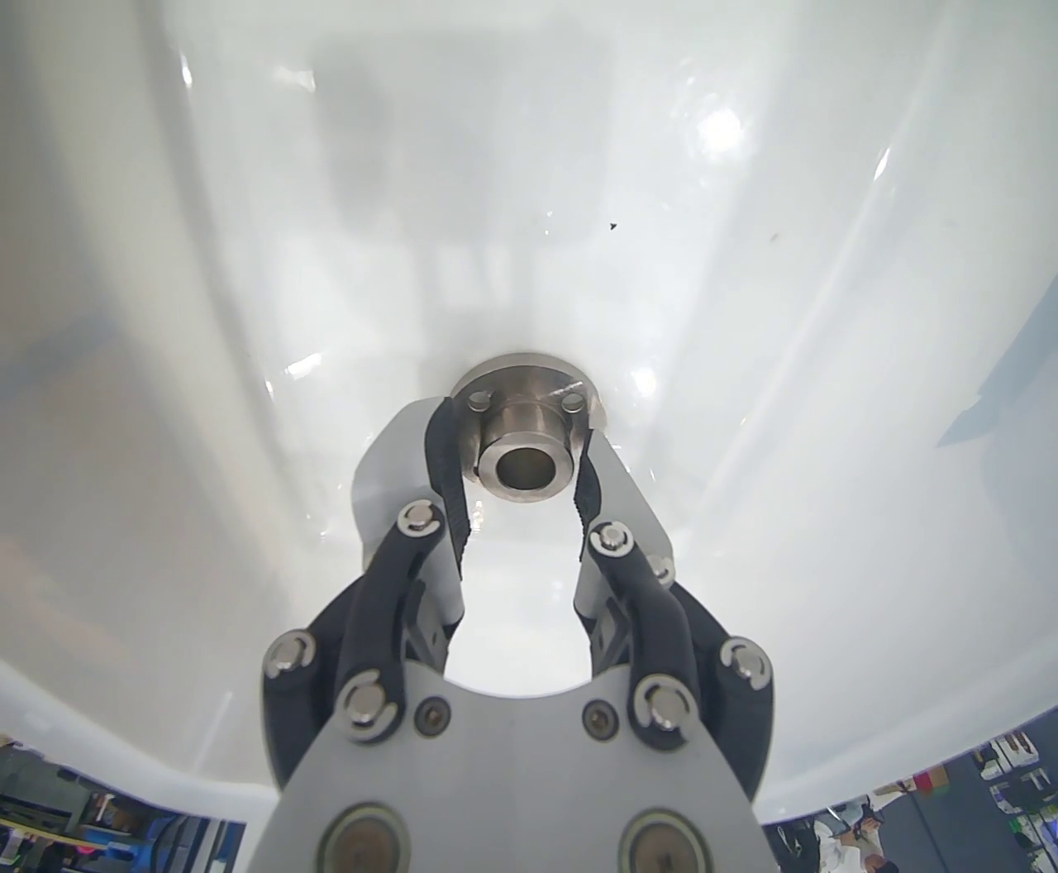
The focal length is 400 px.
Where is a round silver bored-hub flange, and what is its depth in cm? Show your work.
Location: (526, 410)
Endpoints: (519, 354), (541, 499)
Span in pixels = √((541 − 519)² + (499 − 354)²) = 147 px
Actual span ≈ 4.9 cm
Depth = focal length × actual span / span in pixels = 400 × 4.9 / 147 = 13.3 cm
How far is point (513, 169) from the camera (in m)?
0.094
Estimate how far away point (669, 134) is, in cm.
9.0
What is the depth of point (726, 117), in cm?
8.7
